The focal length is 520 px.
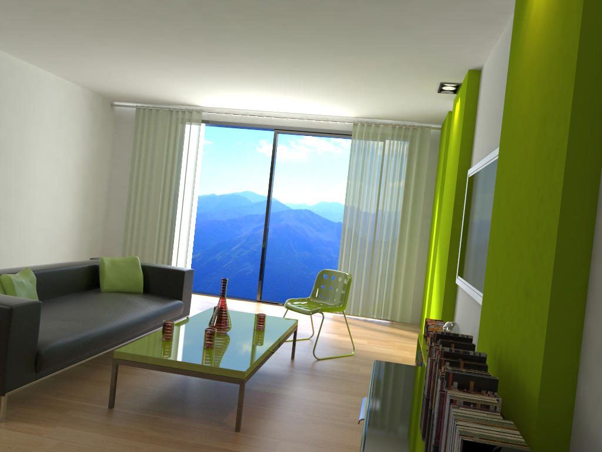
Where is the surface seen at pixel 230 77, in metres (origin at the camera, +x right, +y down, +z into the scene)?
(-0.74, -1.57, 5.50)

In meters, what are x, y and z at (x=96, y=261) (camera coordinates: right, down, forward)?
(-1.96, 0.34, 4.98)

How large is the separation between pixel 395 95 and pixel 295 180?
316 inches

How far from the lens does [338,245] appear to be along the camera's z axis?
43.7ft

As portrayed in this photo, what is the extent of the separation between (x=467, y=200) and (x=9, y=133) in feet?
15.7

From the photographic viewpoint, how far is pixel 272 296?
44.3ft

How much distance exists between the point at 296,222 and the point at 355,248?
656 centimetres

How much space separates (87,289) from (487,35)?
12.9 ft

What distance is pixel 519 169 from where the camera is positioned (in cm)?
214

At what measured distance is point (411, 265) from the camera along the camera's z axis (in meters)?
6.80

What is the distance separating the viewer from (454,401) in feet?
4.92

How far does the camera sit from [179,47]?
15.2 ft

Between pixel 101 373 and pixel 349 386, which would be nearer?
pixel 101 373

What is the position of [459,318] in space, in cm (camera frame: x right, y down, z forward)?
(125, 73, 410)

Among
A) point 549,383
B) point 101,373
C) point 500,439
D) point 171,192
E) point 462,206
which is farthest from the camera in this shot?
point 171,192

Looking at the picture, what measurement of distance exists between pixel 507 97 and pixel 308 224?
10898mm

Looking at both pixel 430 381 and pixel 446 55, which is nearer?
pixel 430 381

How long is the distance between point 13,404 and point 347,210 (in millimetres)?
4738

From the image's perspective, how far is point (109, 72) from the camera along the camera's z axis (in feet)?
19.1

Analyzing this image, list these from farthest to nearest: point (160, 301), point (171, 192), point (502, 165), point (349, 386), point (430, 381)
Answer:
point (171, 192) > point (160, 301) > point (349, 386) > point (502, 165) > point (430, 381)

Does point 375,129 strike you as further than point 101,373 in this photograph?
Yes

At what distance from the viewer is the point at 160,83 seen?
6136 mm

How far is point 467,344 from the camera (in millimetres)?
2136
